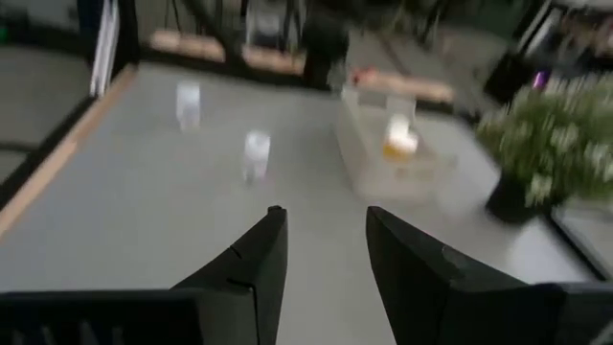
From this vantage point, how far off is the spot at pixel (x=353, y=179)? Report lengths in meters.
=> 0.451 meters
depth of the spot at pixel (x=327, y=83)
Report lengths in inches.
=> 25.4 inches
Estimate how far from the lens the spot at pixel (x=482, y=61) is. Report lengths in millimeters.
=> 4008 millimeters
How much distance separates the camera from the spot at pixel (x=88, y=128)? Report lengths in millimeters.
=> 425 millimeters
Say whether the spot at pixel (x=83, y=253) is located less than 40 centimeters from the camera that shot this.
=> yep
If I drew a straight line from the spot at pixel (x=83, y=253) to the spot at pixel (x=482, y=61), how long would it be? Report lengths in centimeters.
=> 473.2 centimeters
